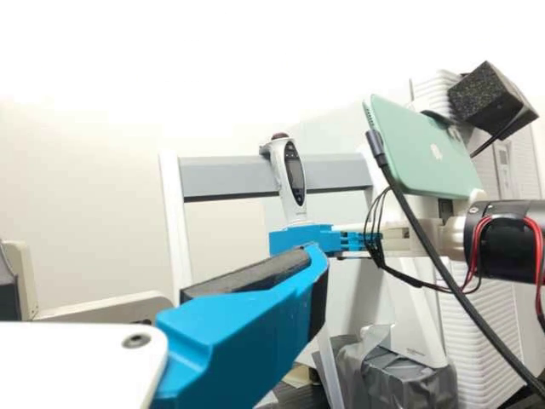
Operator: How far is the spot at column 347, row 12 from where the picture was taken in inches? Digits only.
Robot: 48.1
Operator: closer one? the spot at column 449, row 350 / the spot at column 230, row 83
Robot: spot at column 449, row 350
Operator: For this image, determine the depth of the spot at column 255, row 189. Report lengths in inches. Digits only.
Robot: 17.7
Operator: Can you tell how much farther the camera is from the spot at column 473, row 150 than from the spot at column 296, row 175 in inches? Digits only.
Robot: 2.7
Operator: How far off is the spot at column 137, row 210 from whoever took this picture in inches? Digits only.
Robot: 41.8
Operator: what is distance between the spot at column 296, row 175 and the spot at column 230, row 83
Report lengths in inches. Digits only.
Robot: 33.5
